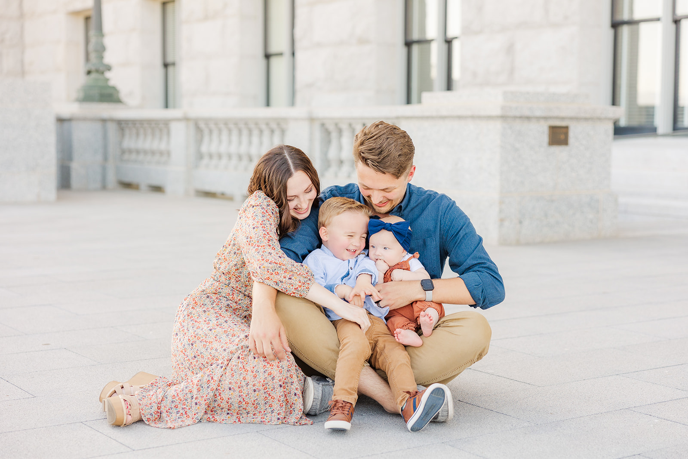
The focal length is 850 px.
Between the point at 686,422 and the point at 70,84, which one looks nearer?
the point at 686,422

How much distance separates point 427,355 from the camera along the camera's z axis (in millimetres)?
3441

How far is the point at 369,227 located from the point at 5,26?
24.0 m

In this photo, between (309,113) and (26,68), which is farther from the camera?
(26,68)

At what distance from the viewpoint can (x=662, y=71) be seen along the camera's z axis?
11648 millimetres

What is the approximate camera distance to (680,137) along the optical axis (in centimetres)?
1145

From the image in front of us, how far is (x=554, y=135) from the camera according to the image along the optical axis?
862 centimetres

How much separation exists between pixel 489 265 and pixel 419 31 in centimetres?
1142

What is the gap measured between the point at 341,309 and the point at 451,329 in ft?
1.59

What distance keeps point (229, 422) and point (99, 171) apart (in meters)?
13.2

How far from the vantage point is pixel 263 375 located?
3305mm

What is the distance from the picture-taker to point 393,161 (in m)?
3.45

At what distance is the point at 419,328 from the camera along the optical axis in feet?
11.8

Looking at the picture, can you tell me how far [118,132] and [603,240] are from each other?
32.7 ft

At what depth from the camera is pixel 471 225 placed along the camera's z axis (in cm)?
360

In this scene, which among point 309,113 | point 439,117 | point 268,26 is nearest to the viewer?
point 439,117

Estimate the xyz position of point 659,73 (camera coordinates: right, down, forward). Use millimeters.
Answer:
(4383, -2169, 11750)

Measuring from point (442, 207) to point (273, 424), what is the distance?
1.16 meters

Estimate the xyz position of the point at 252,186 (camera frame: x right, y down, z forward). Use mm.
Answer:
(-393, -182, 3623)

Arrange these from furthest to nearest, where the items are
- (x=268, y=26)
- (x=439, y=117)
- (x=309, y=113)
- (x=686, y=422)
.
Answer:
(x=268, y=26)
(x=309, y=113)
(x=439, y=117)
(x=686, y=422)

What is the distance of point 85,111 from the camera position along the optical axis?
15.7 metres

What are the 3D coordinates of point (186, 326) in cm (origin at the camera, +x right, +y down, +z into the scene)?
(-66, 41, 353)

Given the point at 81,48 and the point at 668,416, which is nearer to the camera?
the point at 668,416
